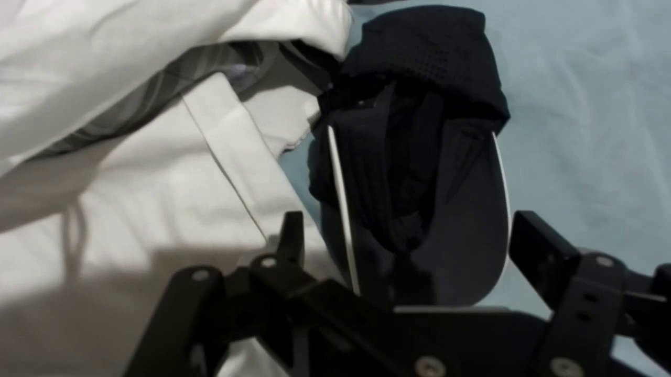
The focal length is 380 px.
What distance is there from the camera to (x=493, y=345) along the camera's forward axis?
86 mm

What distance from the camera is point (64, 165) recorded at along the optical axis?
21.6 centimetres

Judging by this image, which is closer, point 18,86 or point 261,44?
point 18,86

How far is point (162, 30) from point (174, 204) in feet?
0.362

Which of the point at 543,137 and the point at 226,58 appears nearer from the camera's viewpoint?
the point at 226,58

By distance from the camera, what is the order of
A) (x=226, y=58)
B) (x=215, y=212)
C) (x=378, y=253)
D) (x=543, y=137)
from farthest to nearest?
(x=543, y=137) > (x=378, y=253) > (x=215, y=212) > (x=226, y=58)

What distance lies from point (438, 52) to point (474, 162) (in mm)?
82

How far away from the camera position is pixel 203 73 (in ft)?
0.721

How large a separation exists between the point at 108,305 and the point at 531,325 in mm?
247

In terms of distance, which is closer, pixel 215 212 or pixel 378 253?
pixel 215 212

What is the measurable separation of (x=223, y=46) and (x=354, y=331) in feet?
0.636

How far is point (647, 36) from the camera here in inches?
13.07

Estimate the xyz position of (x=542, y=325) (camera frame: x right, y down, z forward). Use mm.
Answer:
(49, 32, 92)

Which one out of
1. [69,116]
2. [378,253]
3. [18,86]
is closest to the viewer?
[18,86]

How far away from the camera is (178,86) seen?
8.41 inches

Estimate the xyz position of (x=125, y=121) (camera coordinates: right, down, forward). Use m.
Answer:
(-0.116, -0.037, 0.209)

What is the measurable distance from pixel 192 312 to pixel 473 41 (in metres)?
0.254

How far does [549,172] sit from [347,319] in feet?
0.922

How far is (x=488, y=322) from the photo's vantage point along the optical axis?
93 mm

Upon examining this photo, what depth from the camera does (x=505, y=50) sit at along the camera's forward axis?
0.318m

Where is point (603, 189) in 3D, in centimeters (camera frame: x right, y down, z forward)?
(21.3, 0.0, 31.0)

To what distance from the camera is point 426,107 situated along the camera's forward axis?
0.245 m

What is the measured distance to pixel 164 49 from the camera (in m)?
0.187
